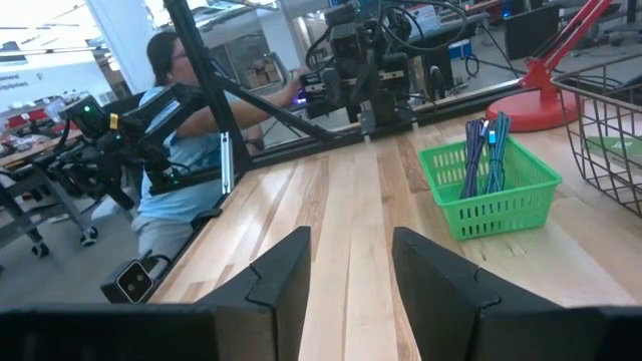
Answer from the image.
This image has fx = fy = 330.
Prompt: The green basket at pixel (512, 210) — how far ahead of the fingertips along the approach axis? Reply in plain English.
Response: Roughly 18.7cm.

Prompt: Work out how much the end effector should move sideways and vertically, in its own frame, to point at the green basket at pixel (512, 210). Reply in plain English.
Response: The gripper should go 17.3cm right and 7.9cm down.

